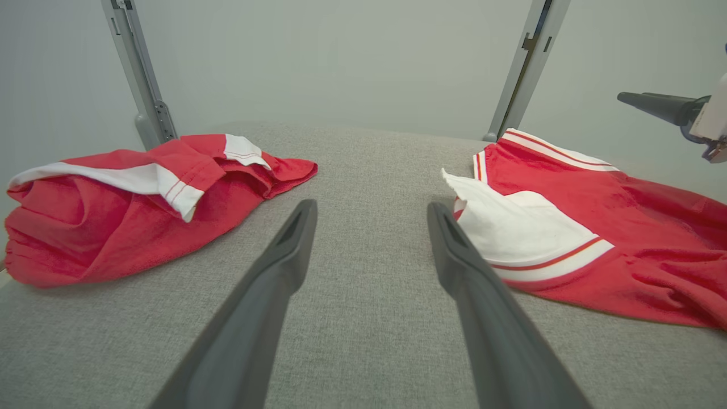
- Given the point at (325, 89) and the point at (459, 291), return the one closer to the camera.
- The point at (459, 291) is closer.
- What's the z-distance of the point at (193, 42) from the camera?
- 707 mm from the camera.
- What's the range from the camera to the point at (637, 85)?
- 688 mm from the camera.
